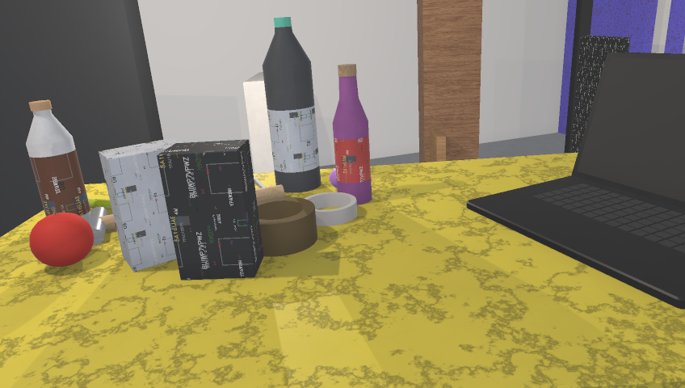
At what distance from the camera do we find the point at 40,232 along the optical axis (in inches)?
25.85

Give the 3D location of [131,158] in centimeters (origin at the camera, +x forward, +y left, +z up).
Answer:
(62.6, 26.6, 4.5)

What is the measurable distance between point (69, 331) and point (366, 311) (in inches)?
12.71

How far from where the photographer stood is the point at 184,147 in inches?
23.83

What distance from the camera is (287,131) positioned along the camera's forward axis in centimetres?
89.4

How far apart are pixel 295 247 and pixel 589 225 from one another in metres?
0.403

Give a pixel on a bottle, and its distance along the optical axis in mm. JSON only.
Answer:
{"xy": [351, 139], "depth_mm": 811}

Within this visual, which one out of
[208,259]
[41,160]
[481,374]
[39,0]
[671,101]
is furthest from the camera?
[39,0]

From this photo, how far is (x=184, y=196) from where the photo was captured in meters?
0.593

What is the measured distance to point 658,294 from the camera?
519 mm

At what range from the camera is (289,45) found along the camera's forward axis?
86.3cm

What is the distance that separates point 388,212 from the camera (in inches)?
31.82

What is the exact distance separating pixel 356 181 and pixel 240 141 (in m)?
0.267

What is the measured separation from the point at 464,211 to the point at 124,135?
65.96 inches

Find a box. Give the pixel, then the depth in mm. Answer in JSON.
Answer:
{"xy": [212, 208], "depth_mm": 597}

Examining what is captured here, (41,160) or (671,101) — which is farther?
(41,160)

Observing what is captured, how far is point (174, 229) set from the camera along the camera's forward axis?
60.8cm

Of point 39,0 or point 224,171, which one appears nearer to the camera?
point 224,171

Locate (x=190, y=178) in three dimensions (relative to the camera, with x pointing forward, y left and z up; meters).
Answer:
(0.585, 0.179, 0.019)
